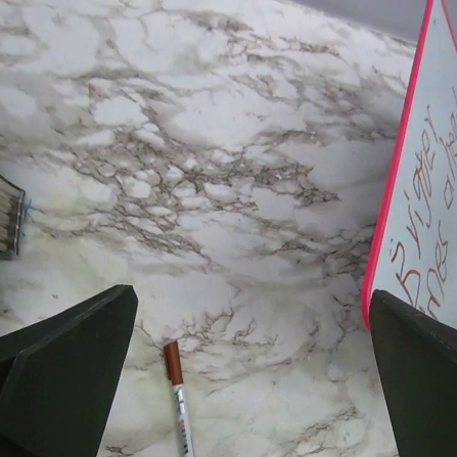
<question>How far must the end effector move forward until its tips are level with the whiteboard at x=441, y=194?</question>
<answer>around 9.4 inches</answer>
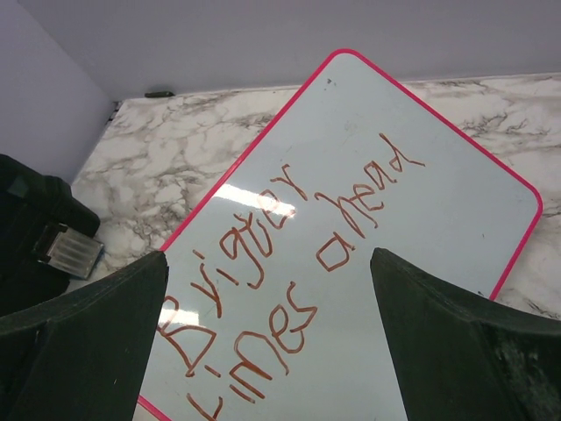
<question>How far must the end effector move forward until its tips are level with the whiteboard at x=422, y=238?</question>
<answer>around 5.1 inches</answer>
